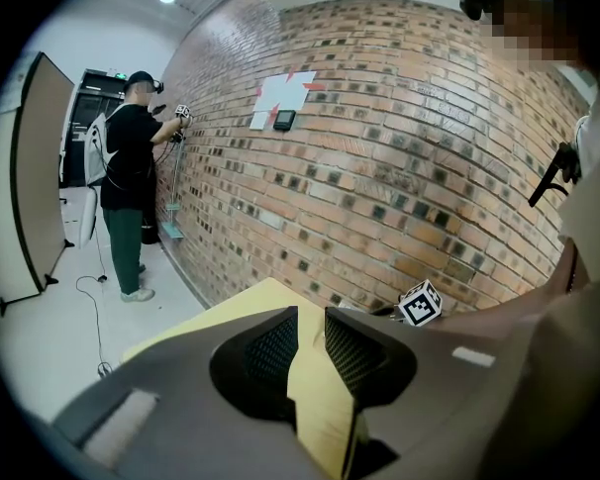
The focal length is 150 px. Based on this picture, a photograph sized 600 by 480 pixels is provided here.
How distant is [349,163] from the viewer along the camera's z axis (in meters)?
0.46

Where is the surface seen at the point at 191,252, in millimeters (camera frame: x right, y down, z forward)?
(-903, 109, 1105)

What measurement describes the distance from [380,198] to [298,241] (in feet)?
1.13

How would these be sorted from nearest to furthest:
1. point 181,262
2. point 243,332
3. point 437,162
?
point 243,332
point 437,162
point 181,262

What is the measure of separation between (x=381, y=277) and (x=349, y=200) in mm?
292

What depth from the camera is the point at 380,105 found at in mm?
363

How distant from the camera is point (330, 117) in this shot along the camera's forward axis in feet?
1.49

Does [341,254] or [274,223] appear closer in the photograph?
[341,254]

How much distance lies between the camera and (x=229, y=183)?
0.75 meters

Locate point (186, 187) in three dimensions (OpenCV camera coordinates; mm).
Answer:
(-913, -415, 1012)

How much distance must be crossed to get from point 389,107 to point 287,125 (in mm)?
393

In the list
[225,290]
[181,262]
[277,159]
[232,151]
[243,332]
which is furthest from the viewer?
[181,262]

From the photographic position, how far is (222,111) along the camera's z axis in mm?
717

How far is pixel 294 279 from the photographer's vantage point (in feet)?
2.11

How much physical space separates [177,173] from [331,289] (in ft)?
5.14

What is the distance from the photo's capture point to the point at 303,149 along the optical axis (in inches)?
20.68

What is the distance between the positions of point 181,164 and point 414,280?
1.74 m

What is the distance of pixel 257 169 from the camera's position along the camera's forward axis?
0.64m

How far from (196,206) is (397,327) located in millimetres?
1234

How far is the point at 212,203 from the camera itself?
2.794 feet

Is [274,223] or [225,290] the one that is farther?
[225,290]

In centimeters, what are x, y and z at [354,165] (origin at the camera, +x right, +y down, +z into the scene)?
(18.2, -25.0, 45.1)

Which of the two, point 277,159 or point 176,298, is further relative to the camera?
point 176,298
